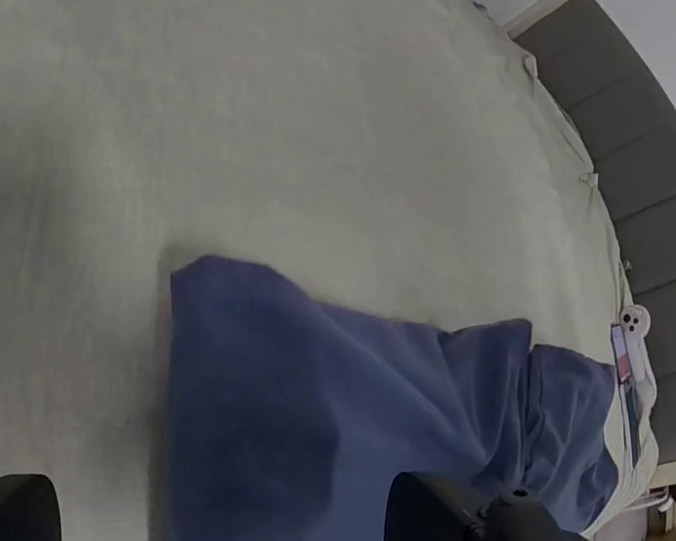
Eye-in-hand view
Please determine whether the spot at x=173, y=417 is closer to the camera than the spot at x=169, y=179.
Yep.
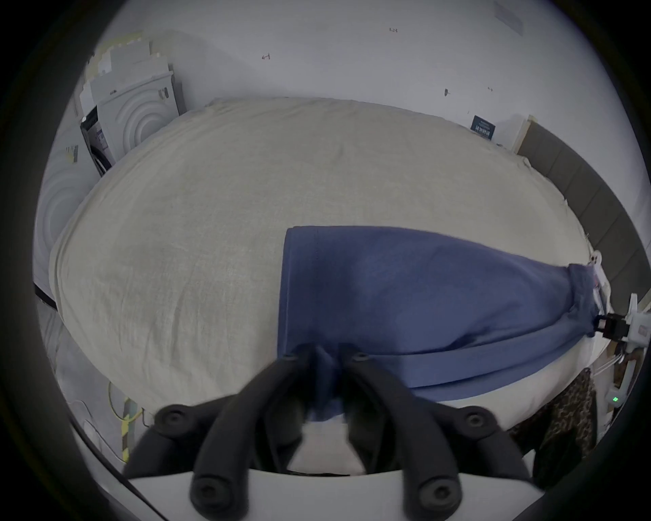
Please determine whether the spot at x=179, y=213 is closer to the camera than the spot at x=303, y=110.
Yep.
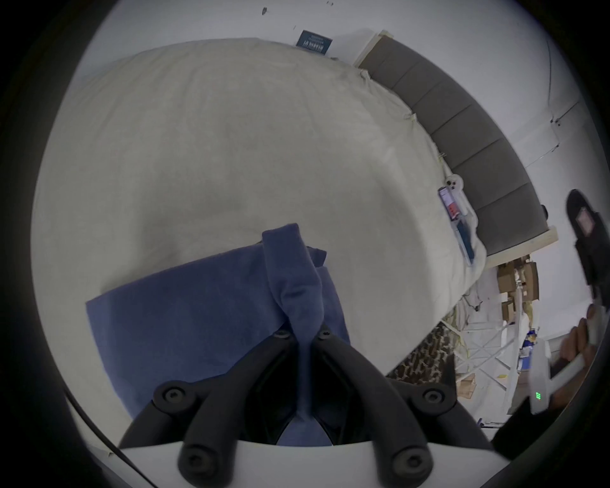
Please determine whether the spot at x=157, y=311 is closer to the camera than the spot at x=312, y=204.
Yep.
